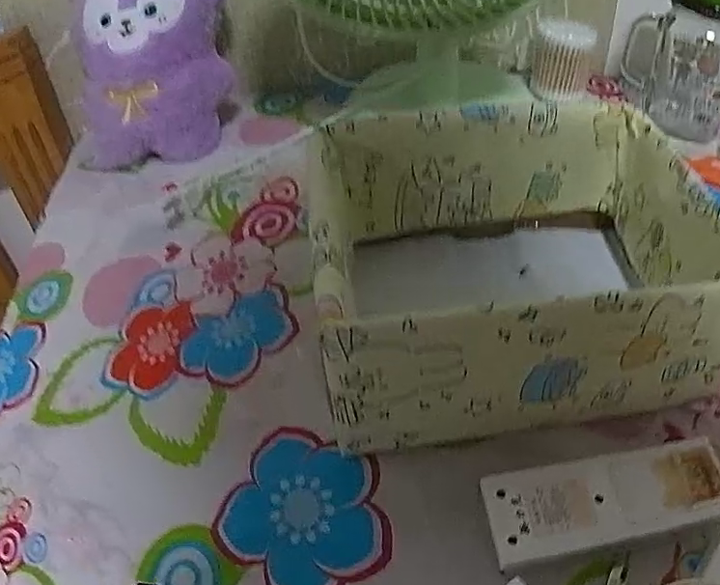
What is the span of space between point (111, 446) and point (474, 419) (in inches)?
7.72

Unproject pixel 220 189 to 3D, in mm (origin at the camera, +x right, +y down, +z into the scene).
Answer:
(-110, -84, 457)

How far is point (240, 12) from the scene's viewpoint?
20.08 inches

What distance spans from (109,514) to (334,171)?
8.42 inches

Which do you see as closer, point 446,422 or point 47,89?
point 446,422

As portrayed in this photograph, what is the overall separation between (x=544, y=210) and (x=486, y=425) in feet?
0.527

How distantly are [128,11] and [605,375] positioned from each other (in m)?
0.437

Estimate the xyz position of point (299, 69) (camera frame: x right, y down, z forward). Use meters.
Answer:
(-0.063, -0.226, 0.564)

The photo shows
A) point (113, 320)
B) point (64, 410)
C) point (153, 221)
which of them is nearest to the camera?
point (64, 410)

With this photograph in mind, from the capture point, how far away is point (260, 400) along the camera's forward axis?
0.313 meters

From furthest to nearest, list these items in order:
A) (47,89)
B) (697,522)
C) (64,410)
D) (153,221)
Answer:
(47,89) → (153,221) → (64,410) → (697,522)

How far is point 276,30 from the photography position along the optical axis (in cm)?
53.1

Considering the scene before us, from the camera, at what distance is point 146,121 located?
46.0 cm

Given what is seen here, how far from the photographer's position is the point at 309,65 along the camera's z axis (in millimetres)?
562

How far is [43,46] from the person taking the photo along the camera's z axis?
0.491m

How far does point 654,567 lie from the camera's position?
8.99 inches

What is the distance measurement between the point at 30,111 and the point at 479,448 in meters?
0.498

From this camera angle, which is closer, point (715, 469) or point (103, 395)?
point (715, 469)

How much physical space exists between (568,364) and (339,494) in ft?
0.404

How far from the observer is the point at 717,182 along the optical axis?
439mm

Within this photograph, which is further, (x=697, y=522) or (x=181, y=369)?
(x=181, y=369)

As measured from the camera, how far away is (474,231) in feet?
1.240

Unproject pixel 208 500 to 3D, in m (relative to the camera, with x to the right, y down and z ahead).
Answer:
(-0.076, 0.099, 0.272)
